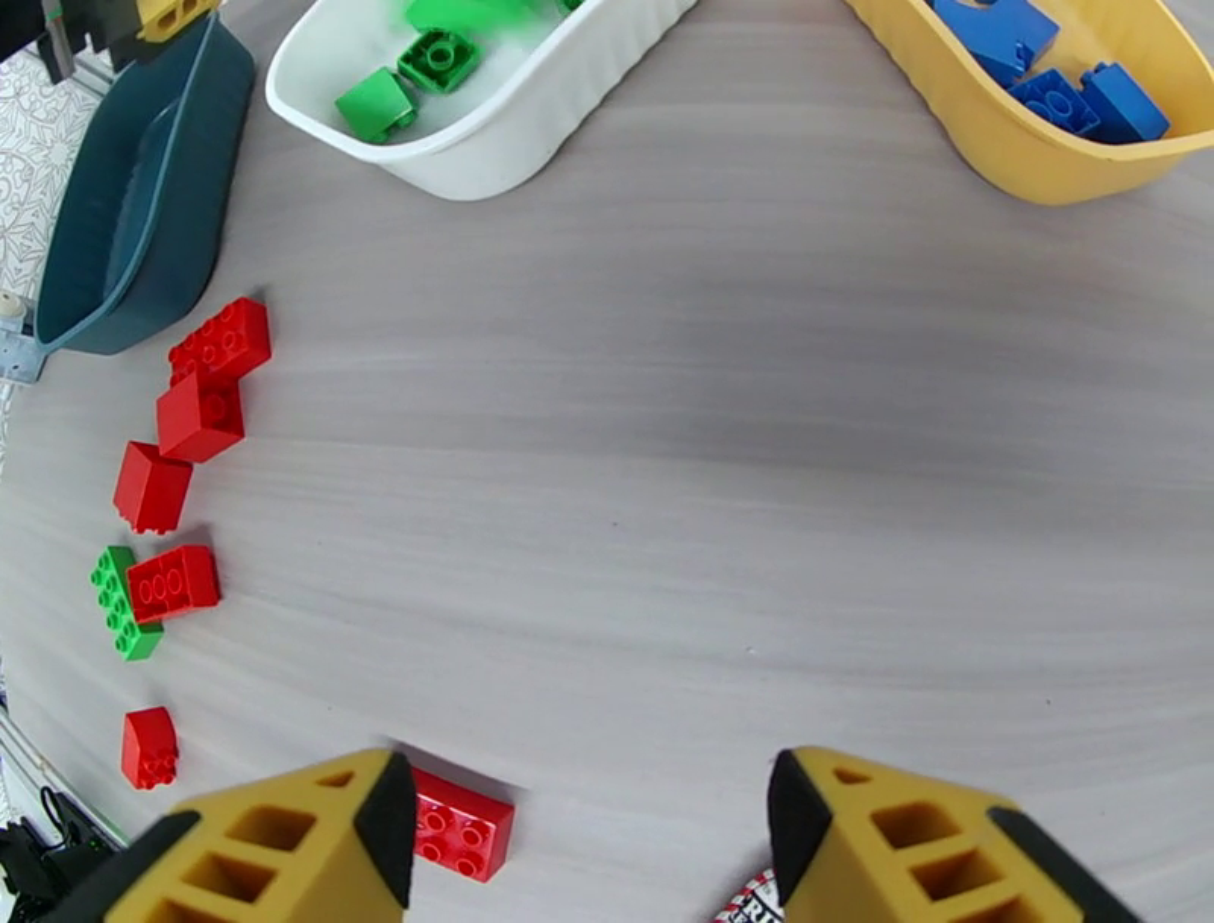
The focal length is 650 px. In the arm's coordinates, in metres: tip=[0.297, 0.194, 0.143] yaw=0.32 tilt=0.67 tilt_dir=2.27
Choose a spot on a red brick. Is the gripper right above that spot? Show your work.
Red brick: at (460, 825)
Spot straight below the gripper: (718, 659)
Error right in the image ≈ -0.094 m
Error up in the image ≈ -0.070 m
Image right, in the arm's axes = (cos(yaw), sin(yaw)) = (cos(0.32), sin(0.32)) = (0.949, 0.315)
Image up, in the arm's axes = (-sin(yaw), cos(yaw)) = (-0.315, 0.949)
Move = error right · image right + error up · image up = -0.094 · (0.949, 0.315) + (-0.070) · (-0.315, 0.949) = (-0.067, -0.096) m
Target = tip + move = (0.297, 0.194) + (-0.067, -0.096) = (0.230, 0.098) m
Length of the move = √((-0.067)² + (-0.096)²) = 0.117 m
Lined up (within 0.02 m)? 0.117 ≥ 0.02, so no
